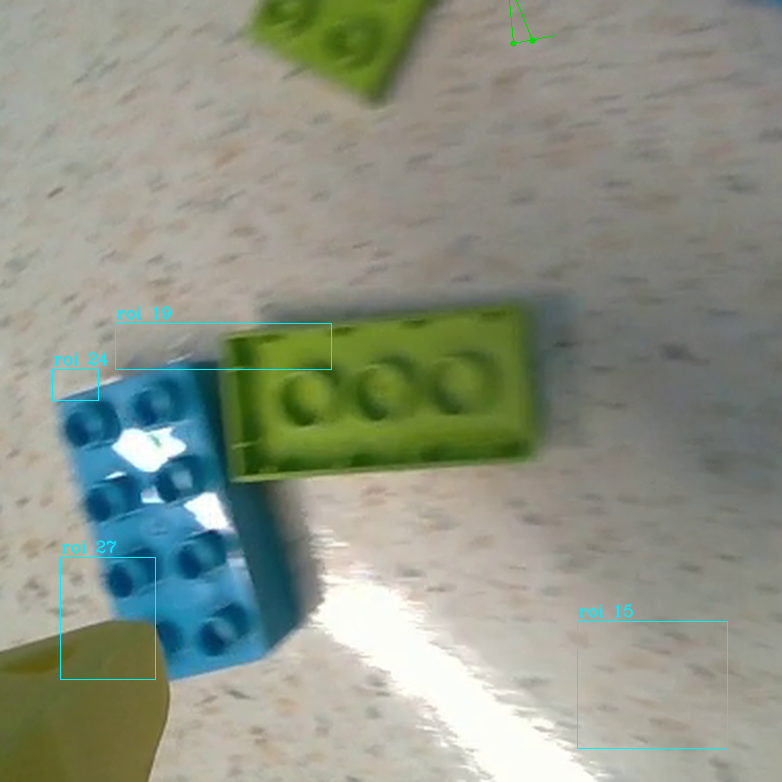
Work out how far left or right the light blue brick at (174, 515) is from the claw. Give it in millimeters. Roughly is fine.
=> About 64 mm to the left, I think.
